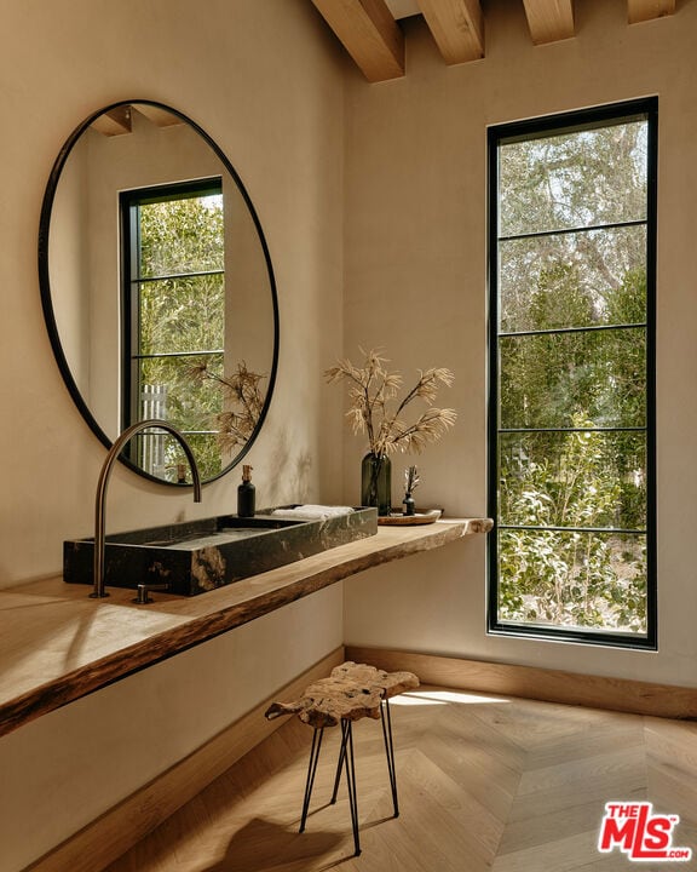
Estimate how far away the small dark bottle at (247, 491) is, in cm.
226.8
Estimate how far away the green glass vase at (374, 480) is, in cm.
287.3
